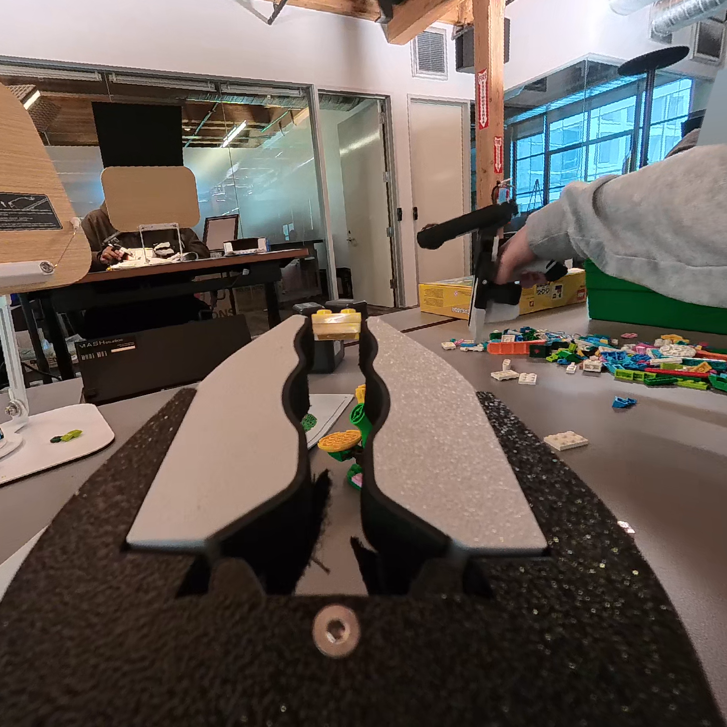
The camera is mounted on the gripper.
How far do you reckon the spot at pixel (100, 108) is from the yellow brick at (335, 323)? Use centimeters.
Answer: 163.1 centimeters
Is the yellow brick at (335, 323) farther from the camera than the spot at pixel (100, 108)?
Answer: No
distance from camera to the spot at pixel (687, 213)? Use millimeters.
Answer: 390 millimeters
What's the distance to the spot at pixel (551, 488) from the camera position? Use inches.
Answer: 3.0 inches
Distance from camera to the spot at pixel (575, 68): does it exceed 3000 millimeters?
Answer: Yes
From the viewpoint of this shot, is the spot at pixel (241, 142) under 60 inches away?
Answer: No
